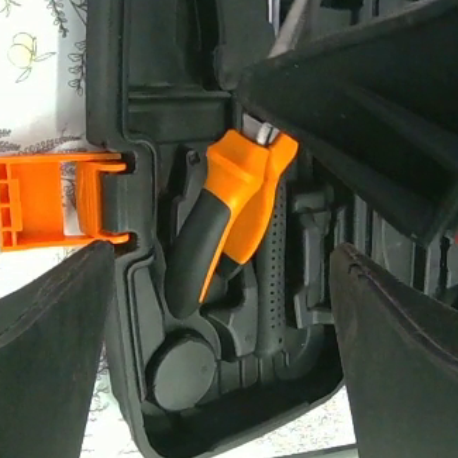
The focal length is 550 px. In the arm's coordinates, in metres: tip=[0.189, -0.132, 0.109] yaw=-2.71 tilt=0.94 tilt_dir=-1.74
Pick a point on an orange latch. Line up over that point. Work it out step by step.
Orange latch: at (24, 179)
Where the gripper would land: (101, 211)
Gap right in the image ≈ -0.022 m
Gap up in the image ≈ 0.012 m
Image right, in the arm's axes = (cos(yaw), sin(yaw)) = (cos(-2.71), sin(-2.71)) = (-0.908, -0.418)
Image up, in the arm's axes = (-sin(yaw), cos(yaw)) = (0.418, -0.908)
Move = gap right × image right + gap up × image up = -0.022 × (-0.908, -0.418) + 0.012 × (0.418, -0.908) = (0.025, -0.002) m
New position = tip + move = (0.189, -0.132) + (0.025, -0.002) = (0.214, -0.134) m
Distance to move = √(0.025² + (-0.002)²) = 0.025 m
Lined up before moving (within 0.02 m)? 0.025 ≥ 0.02, so no
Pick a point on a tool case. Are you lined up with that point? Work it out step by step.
Tool case: at (206, 382)
Where the gripper would land: (101, 211)
Gap right in the image ≈ 0.053 m
Gap up in the image ≈ -0.090 m
Image right, in the arm's axes = (cos(yaw), sin(yaw)) = (cos(-2.71), sin(-2.71)) = (-0.908, -0.418)
Image up, in the arm's axes = (-sin(yaw), cos(yaw)) = (0.418, -0.908)
Move = gap right × image right + gap up × image up = 0.053 × (-0.908, -0.418) + (-0.090) × (0.418, -0.908) = (-0.086, 0.060) m
New position = tip + move = (0.189, -0.132) + (-0.086, 0.060) = (0.103, -0.072) m
Distance to move = √((-0.086)² + 0.060²) = 0.105 m
Lined up (within 0.02 m)? 0.105 ≥ 0.02, so no
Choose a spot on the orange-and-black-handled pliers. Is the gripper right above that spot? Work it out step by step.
Orange-and-black-handled pliers: at (227, 220)
Where the gripper would land: (101, 211)
Gap right in the image ≈ 0.038 m
Gap up in the image ≈ -0.003 m
Image right, in the arm's axes = (cos(yaw), sin(yaw)) = (cos(-2.71), sin(-2.71)) = (-0.908, -0.418)
Image up, in the arm's axes = (-sin(yaw), cos(yaw)) = (0.418, -0.908)
Move = gap right × image right + gap up × image up = 0.038 × (-0.908, -0.418) + (-0.003) × (0.418, -0.908) = (-0.036, -0.013) m
New position = tip + move = (0.189, -0.132) + (-0.036, -0.013) = (0.153, -0.145) m
Distance to move = √((-0.036)² + (-0.013)²) = 0.038 m
Lined up (within 0.02 m)? 0.038 ≥ 0.02, so no
